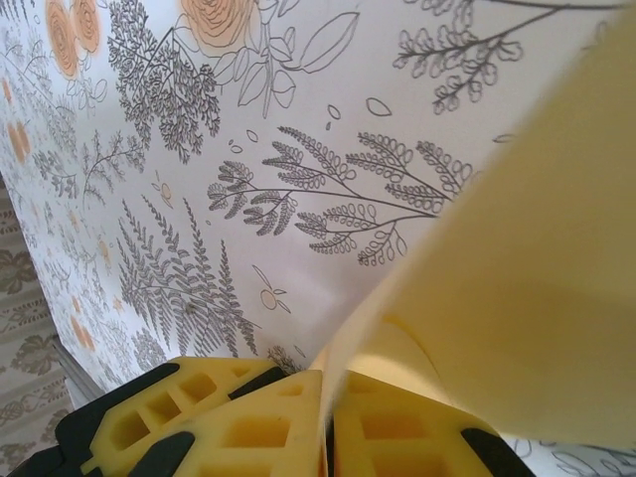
In the camera picture, the vertical way to aim at the paper at column 517, row 268 is up.
The paper at column 517, row 268 is positioned to the gripper's right.
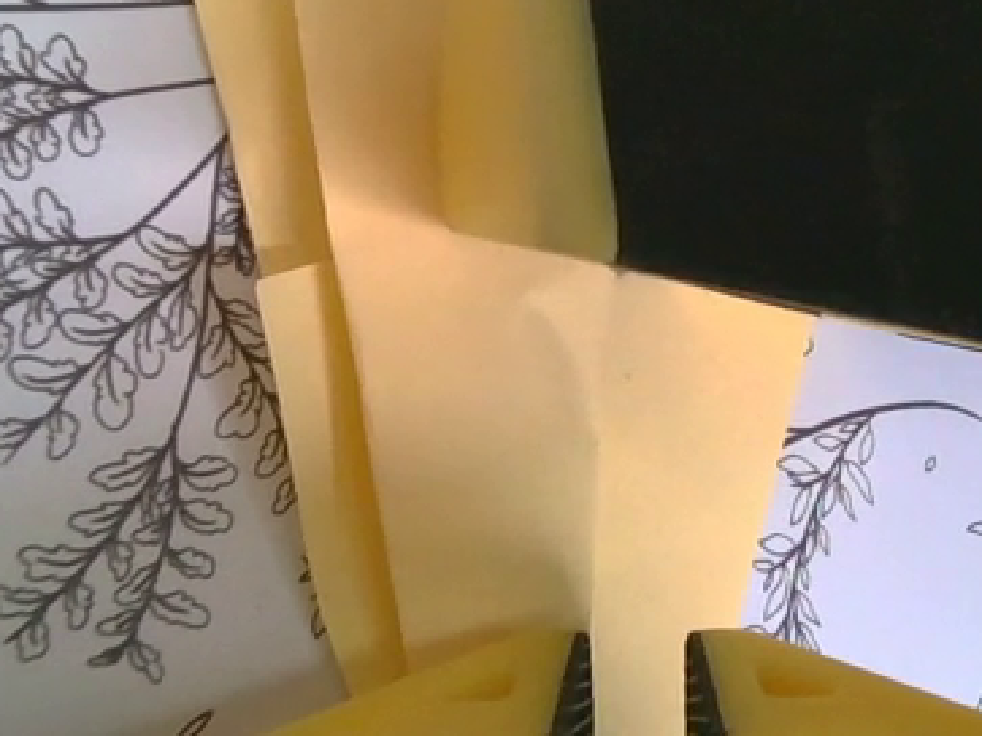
In the camera picture, the vertical way to aim at the yellow paper at column 480, row 317 is up.
The yellow paper at column 480, row 317 is positioned to the gripper's left.
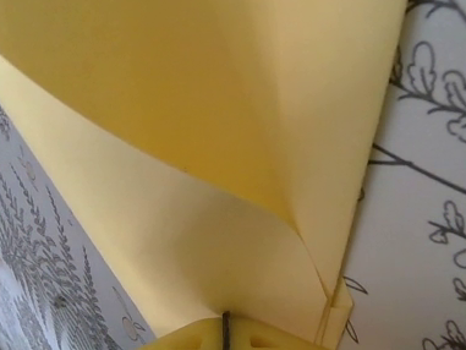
In the camera picture, the vertical way to aim at the paper at column 195, row 49 is up.
